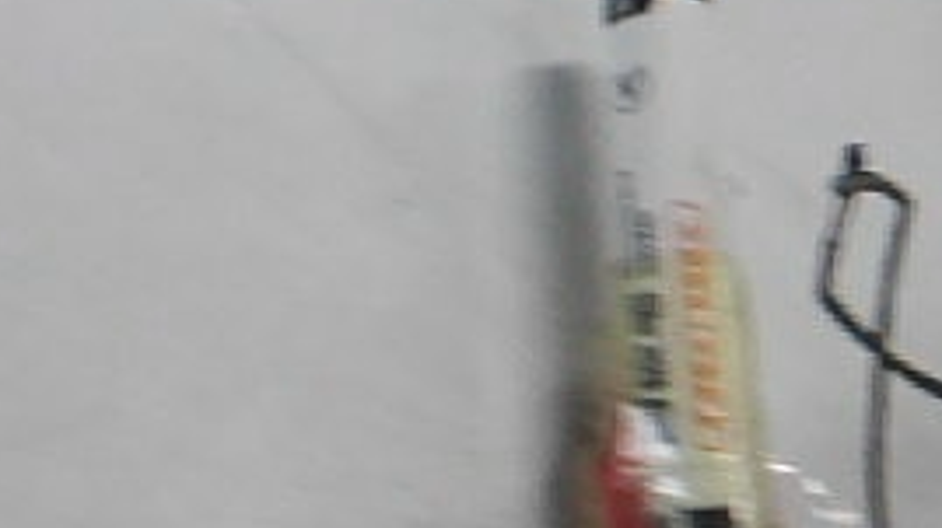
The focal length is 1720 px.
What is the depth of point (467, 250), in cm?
23.9
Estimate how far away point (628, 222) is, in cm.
23.4
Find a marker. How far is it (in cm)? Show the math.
Pixel: (681, 473)
Edge pixels: (621, 389), (750, 374)
Apparent size = √((750 − 621)² + (389 − 374)²) = 130 px
Actual size ≈ 1.7 cm
Depth = focal length × actual size / apparent size = 1720 × 1.7 / 130 = 22.5 cm
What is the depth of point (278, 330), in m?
0.219
